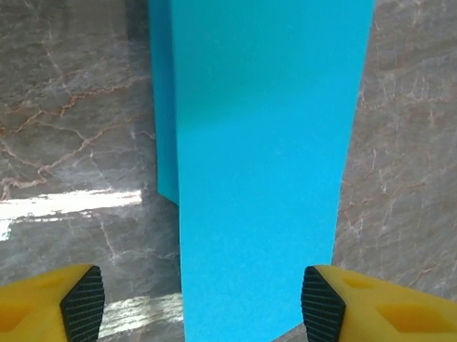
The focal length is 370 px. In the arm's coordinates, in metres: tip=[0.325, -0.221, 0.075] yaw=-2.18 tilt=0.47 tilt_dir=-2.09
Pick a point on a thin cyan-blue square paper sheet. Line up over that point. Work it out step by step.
Thin cyan-blue square paper sheet: pixel (261, 8)
Going straight down, the gripper lands at: (134, 180)
Error right in the picture ≈ 0.045 m
Error up in the picture ≈ 0.062 m
Picture right, in the arm's axes = (cos(yaw), sin(yaw)) = (cos(-2.18), sin(-2.18)) = (-0.572, -0.820)
Picture up, in the arm's axes = (-sin(yaw), cos(yaw)) = (0.820, -0.572)
Move = error right × picture right + error up × picture up = 0.045 × (-0.572, -0.820) + 0.062 × (0.820, -0.572) = (0.025, -0.072) m
New position = tip + move = (0.325, -0.221) + (0.025, -0.072) = (0.350, -0.293) m
Length of the move = √(0.025² + (-0.072)²) = 0.076 m
Lined up before the move (within 0.02 m)? 0.076 ≥ 0.02, so no
